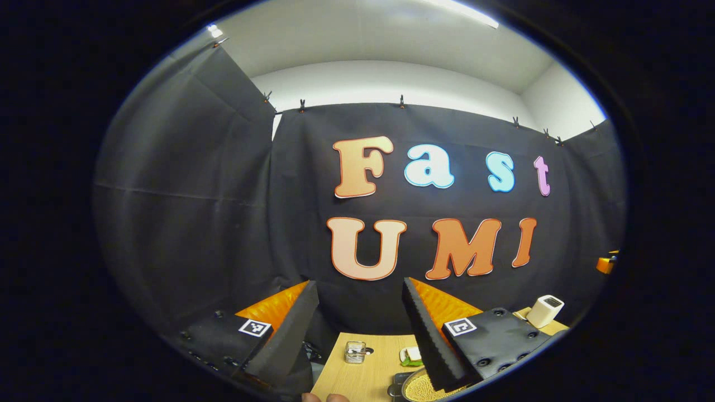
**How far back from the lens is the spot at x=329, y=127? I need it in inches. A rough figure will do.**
24 in

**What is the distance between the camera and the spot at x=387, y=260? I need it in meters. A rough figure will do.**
0.53 m

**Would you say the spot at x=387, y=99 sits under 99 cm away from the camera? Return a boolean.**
true

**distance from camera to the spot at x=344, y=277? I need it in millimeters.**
540 mm

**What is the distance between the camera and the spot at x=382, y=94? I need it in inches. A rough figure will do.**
25 in

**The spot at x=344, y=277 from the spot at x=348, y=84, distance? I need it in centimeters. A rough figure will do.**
90 cm

